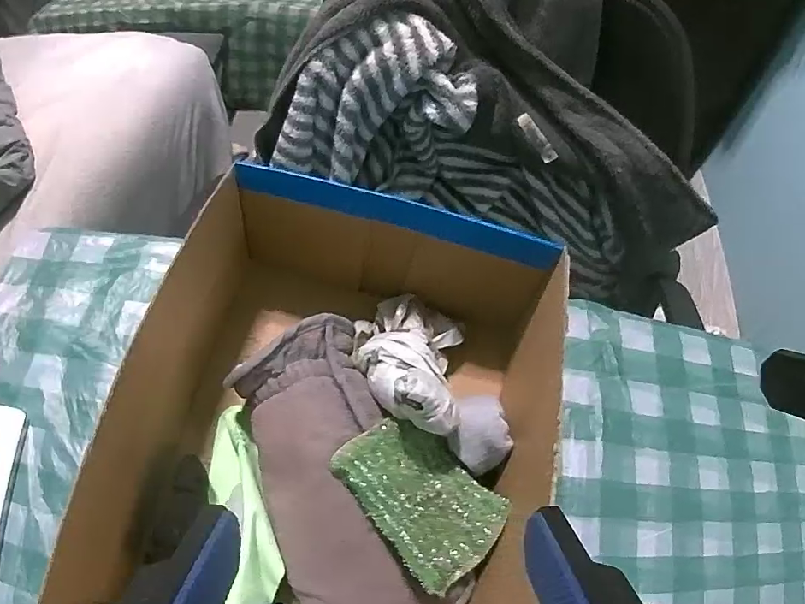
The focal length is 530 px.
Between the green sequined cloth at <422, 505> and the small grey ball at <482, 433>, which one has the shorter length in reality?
the small grey ball
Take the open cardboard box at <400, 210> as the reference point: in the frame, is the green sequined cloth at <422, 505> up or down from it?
down
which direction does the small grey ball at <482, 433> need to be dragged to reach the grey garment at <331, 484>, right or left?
left
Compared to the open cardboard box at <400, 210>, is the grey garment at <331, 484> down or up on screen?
down
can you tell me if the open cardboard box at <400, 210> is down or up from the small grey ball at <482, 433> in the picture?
up
